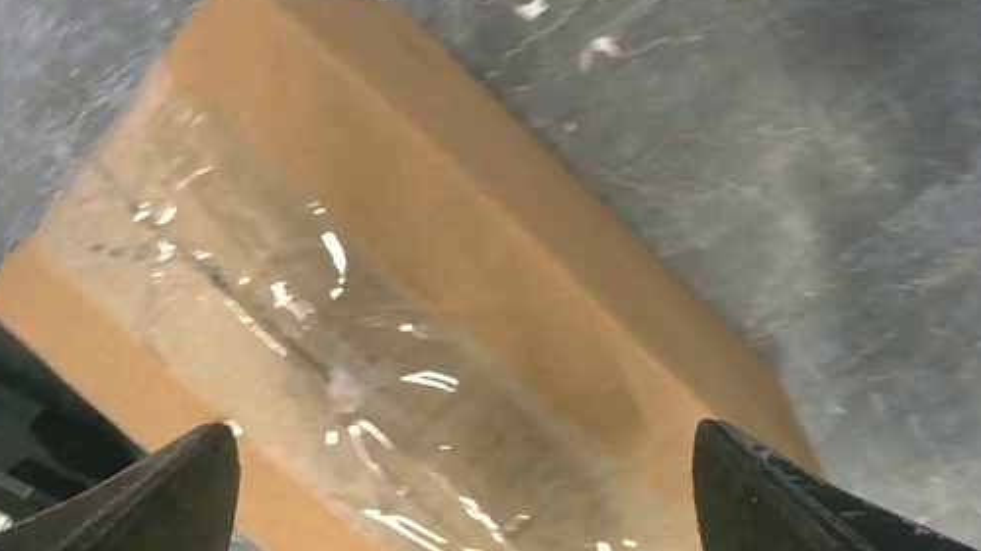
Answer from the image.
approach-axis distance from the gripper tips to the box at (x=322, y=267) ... 0.040 meters.
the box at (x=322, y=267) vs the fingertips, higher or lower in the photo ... Higher.
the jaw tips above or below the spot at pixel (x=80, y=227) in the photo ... Below.
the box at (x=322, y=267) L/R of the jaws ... Left.
